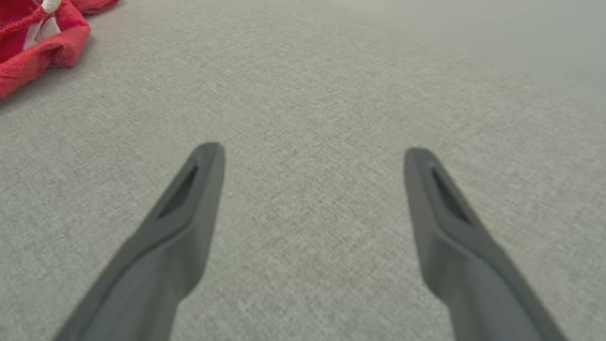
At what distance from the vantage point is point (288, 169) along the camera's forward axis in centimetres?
22.5

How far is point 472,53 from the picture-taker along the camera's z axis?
353mm

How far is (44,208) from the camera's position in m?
0.216

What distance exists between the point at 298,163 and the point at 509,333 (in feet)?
0.548

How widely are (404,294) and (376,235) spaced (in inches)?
1.13

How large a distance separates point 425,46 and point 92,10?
30.5 cm

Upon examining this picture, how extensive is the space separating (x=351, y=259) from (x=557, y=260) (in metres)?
0.080

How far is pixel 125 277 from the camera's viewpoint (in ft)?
0.240

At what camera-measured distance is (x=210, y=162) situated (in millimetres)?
99

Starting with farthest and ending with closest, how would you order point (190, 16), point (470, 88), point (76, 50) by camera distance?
point (190, 16) → point (76, 50) → point (470, 88)

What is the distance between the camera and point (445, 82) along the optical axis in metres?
0.297

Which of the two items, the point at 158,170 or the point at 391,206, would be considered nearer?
the point at 391,206

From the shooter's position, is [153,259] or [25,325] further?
[25,325]

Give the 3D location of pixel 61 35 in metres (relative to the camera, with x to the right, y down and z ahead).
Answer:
(-0.172, -0.096, 0.322)

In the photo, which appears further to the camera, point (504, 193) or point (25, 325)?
point (504, 193)

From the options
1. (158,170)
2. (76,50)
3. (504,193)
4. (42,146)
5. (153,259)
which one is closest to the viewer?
(153,259)

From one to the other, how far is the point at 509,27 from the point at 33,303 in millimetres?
602

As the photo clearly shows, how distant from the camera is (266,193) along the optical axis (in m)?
0.213

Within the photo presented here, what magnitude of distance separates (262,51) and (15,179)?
0.179 metres

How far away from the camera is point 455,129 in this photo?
0.249 metres

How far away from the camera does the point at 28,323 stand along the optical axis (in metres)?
0.172

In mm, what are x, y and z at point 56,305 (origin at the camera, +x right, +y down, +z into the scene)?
(-92, 50, 177)

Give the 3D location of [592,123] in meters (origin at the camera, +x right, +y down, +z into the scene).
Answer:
(0.169, -0.028, 0.258)
